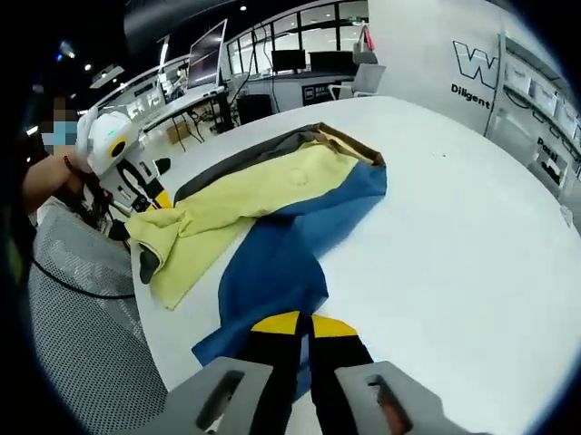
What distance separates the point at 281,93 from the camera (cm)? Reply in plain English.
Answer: Maybe 183.1 cm.
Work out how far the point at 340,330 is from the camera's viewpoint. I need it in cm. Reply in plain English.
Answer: Approximately 8.4 cm.
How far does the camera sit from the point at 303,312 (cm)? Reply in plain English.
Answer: The camera is 12.0 cm from the point at 303,312.
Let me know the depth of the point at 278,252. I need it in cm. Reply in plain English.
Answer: 18.2 cm from the camera.
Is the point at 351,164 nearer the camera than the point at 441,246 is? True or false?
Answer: False
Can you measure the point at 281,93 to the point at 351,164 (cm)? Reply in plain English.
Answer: Somewhere around 214.7 cm.
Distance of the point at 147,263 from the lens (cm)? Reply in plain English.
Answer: It's roughly 15.4 cm from the lens.
